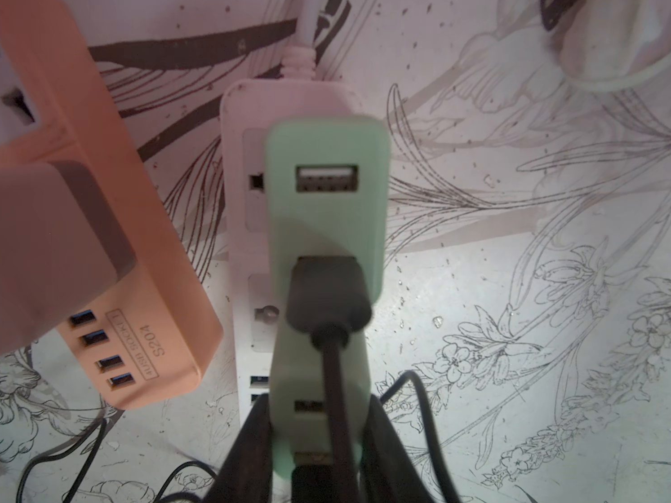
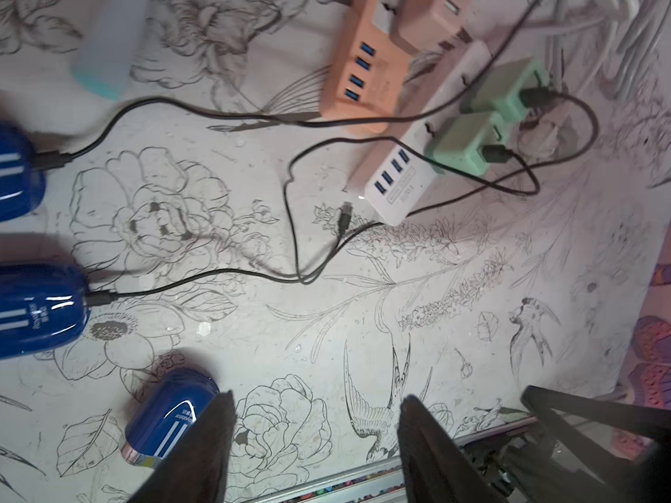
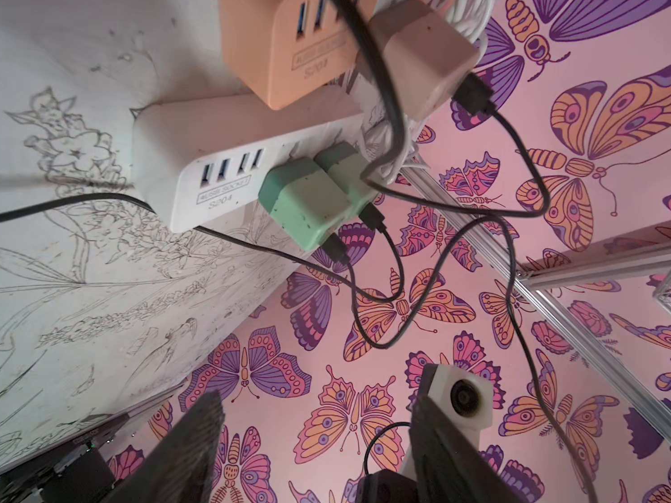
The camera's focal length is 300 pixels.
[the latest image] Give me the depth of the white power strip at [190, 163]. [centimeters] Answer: 11.9 cm
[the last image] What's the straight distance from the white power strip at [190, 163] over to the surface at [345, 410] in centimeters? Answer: 69.5 cm
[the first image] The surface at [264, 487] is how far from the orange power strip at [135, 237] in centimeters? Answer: 9.2 cm
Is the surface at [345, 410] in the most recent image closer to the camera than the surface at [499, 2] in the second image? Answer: no
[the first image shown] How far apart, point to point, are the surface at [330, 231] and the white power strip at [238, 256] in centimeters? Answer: 6.2 cm
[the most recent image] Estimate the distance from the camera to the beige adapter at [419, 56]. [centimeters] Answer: 13.8 cm
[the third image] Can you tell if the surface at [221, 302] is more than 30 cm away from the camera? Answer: yes
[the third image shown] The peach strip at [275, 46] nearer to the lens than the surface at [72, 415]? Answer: yes
